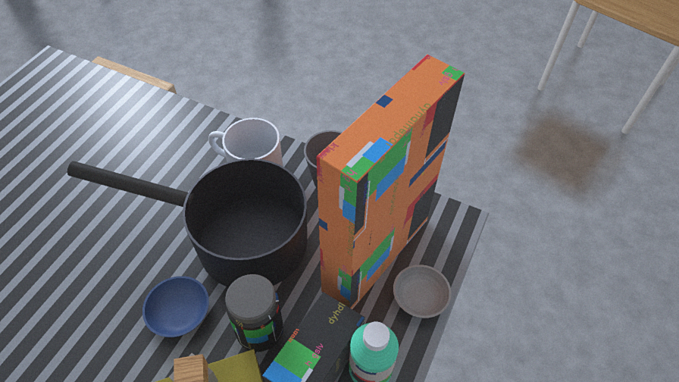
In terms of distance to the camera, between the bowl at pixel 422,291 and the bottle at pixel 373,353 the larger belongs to the bowl.
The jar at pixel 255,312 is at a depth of 0.63 m.
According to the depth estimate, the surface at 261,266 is 0.71 m from the camera.
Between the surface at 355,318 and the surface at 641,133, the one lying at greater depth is the surface at 641,133.
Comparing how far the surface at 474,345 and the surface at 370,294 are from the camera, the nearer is the surface at 370,294.
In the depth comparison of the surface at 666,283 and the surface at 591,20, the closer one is the surface at 666,283.
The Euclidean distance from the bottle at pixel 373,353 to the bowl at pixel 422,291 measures 0.18 m.
